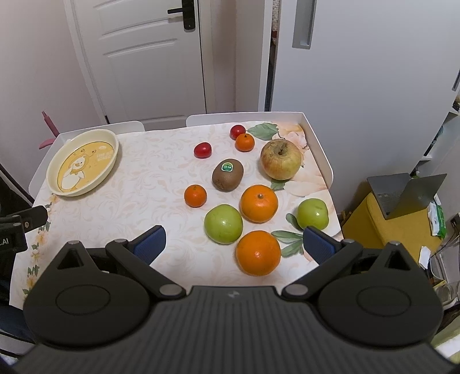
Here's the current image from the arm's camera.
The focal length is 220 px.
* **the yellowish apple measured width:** 0.073m
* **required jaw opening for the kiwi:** 0.049m
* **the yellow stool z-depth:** 0.802m
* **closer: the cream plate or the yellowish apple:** the yellowish apple
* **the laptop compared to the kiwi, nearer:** the kiwi
